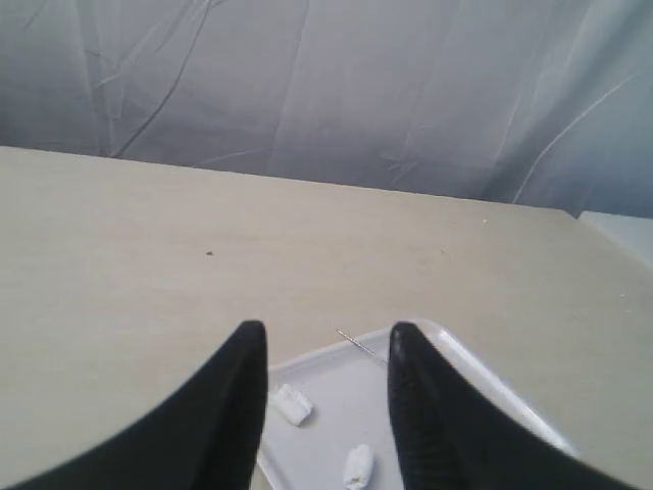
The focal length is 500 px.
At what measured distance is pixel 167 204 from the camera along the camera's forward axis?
0.572 m

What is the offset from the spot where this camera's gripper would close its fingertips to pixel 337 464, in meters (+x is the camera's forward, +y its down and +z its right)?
(0.237, 0.139, 0.007)

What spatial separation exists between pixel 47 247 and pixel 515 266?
59.8cm

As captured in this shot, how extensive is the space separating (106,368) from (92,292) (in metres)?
0.081

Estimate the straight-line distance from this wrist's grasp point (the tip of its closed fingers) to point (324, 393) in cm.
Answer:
31.0

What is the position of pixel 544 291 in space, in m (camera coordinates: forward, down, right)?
(0.695, 0.096, 0.301)

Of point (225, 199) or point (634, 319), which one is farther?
point (634, 319)

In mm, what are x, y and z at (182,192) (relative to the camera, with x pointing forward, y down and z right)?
(607, -36, -172)

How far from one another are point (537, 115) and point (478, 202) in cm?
21.4

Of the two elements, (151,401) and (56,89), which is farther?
(56,89)

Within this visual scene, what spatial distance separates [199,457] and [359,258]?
0.552 meters

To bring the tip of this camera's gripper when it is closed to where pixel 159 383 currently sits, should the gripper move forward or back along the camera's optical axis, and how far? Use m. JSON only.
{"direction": "forward", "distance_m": 0.246}

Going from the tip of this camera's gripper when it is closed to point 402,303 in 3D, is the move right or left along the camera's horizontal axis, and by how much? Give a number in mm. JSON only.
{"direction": "right", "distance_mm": 85}

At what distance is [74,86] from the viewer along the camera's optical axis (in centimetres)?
65.6

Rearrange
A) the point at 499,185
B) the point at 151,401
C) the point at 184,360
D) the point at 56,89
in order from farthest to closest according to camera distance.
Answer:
the point at 499,185 > the point at 56,89 > the point at 184,360 > the point at 151,401

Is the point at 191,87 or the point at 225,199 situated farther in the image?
the point at 191,87

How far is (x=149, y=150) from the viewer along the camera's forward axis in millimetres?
744

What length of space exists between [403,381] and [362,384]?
13.62 inches

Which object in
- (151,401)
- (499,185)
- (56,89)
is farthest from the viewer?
(499,185)

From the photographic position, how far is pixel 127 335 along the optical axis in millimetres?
393

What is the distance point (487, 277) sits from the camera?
2.229 feet

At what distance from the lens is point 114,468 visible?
0.203ft

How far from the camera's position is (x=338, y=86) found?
2.579ft

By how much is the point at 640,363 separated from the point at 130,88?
734 mm

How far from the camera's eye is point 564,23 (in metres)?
0.858

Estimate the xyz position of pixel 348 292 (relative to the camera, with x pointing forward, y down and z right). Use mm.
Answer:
(545, 77, 26)

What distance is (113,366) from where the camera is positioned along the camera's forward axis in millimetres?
365
